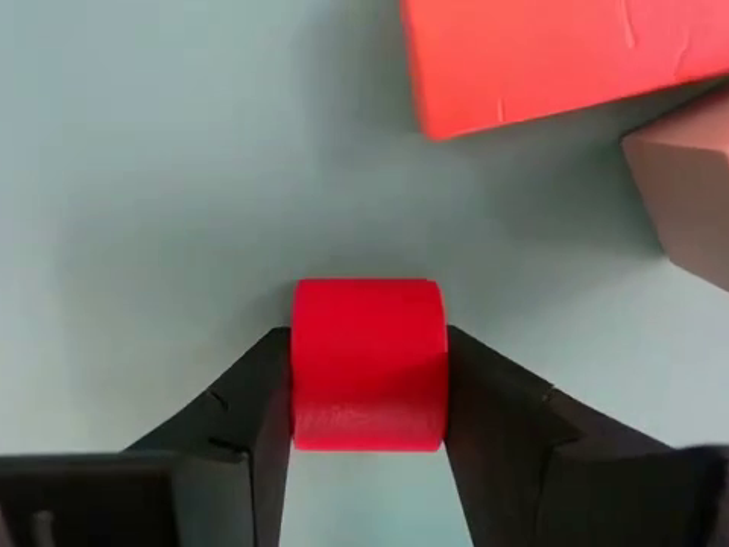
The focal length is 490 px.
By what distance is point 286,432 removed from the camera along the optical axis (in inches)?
3.41

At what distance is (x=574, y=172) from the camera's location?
0.321 feet

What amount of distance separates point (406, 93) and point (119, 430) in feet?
0.325

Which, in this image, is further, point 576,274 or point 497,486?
point 576,274

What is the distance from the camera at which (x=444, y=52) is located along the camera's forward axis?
7.7cm

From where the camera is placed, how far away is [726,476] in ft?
0.130

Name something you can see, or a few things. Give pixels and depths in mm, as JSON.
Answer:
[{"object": "small red block", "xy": [369, 357], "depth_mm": 88}]

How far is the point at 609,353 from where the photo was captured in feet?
0.361

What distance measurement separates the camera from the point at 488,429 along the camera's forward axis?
0.079m

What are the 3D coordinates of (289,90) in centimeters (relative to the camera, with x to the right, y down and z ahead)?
(-1.4, -3.4, 9.1)

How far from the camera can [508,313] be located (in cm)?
10.7

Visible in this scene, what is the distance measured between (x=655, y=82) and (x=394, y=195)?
0.151ft

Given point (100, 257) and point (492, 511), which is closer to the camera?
point (492, 511)

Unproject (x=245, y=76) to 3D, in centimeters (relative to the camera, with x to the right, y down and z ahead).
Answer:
(-2.2, -3.7, 9.0)

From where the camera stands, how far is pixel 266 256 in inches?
3.99

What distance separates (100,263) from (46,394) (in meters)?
0.037

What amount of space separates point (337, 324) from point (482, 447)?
32 mm
